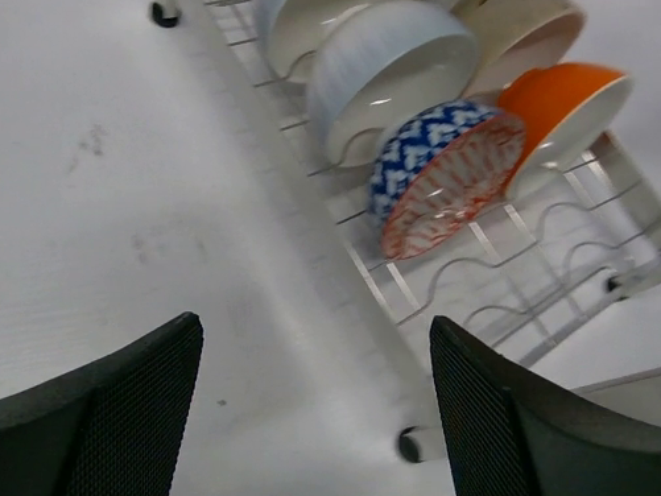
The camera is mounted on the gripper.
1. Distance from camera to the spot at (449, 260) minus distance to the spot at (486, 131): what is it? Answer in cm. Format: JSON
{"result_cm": 12.1}
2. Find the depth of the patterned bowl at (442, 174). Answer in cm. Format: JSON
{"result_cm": 30.8}
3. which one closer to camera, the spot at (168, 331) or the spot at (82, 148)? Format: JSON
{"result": "spot at (168, 331)"}
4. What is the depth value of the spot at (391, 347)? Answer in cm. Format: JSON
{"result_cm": 35.5}
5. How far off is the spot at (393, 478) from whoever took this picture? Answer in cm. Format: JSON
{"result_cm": 33.1}
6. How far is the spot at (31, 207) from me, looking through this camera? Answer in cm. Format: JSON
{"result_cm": 32.4}
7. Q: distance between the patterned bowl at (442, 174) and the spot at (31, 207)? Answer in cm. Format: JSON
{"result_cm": 25.6}
